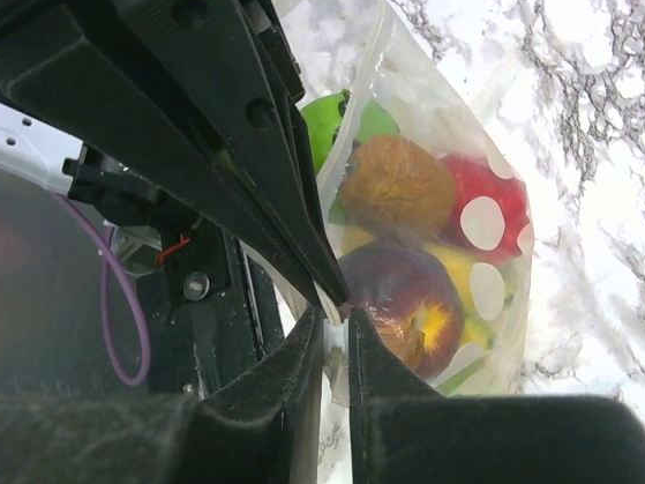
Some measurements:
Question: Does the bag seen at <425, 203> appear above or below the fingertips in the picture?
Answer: The bag seen at <425, 203> appears above the fingertips in the picture.

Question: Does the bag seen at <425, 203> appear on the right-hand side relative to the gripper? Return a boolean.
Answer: True

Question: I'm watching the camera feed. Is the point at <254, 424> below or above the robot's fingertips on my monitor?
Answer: In the image, the point at <254, 424> is below the robot's fingertips.

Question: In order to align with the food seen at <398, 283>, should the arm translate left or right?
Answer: Right, that's it.

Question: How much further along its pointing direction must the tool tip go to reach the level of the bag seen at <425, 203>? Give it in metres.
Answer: The bag seen at <425, 203>: 0.078 metres.

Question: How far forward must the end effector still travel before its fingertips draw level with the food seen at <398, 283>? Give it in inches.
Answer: 1.5 inches in the pointing direction.

